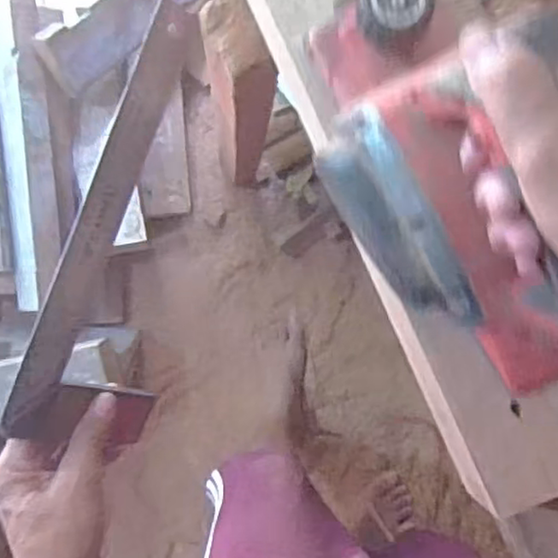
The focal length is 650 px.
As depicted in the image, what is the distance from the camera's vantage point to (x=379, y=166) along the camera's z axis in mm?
366

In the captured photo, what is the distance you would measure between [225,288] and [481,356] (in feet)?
2.820

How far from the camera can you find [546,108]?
264mm

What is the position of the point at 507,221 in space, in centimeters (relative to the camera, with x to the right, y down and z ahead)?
(10.7, -2.7, 31.6)

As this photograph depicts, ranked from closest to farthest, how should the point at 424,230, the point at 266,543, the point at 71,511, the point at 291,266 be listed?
the point at 424,230 < the point at 71,511 < the point at 266,543 < the point at 291,266

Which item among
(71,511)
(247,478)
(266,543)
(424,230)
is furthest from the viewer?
(247,478)

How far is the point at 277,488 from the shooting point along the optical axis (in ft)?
2.449

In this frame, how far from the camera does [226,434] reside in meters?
1.244

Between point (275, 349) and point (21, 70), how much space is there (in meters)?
0.660

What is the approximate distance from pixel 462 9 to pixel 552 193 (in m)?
0.339

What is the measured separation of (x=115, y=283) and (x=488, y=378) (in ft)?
3.027

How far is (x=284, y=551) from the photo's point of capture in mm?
621

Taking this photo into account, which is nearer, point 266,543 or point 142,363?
point 266,543

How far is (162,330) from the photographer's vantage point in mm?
1253

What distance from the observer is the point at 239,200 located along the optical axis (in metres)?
1.237

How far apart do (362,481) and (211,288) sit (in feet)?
1.510

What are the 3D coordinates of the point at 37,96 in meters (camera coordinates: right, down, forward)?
(-0.406, -0.306, 1.070)

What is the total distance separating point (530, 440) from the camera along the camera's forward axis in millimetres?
419

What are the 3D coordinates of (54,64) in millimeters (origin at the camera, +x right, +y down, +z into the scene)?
(-380, -360, 1078)

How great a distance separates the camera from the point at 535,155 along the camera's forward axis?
26.6 centimetres

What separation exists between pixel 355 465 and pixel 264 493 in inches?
20.35

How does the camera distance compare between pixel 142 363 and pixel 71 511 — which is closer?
pixel 71 511

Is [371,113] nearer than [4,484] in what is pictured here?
Yes
